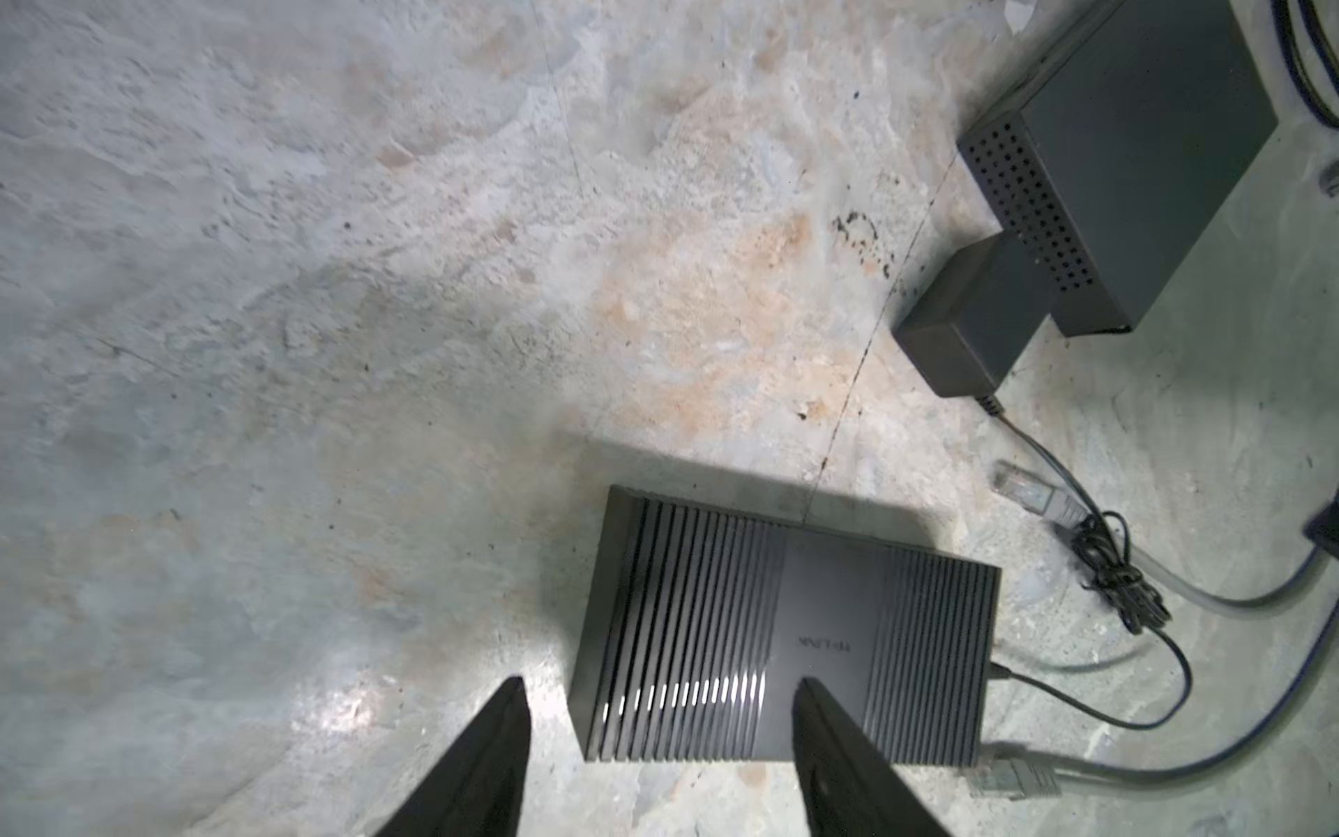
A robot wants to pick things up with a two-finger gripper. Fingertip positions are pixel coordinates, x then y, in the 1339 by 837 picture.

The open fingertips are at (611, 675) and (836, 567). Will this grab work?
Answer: No

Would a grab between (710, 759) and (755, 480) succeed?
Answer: Yes

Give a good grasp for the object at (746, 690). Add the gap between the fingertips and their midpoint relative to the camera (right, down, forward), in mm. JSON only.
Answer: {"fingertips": [[752, 765], [808, 486]], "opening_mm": 90, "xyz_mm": [42, 62, 162]}

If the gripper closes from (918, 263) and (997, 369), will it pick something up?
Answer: Yes

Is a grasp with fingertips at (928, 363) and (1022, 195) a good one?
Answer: No

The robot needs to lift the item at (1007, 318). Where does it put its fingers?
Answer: [[889, 248], [1004, 407]]

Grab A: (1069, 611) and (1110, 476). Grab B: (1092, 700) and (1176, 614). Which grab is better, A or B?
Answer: A

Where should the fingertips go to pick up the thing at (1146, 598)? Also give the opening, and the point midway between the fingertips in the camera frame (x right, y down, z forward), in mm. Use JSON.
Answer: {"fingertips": [[1069, 624], [1137, 531]], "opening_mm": 61, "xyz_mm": [208, 63, 218]}

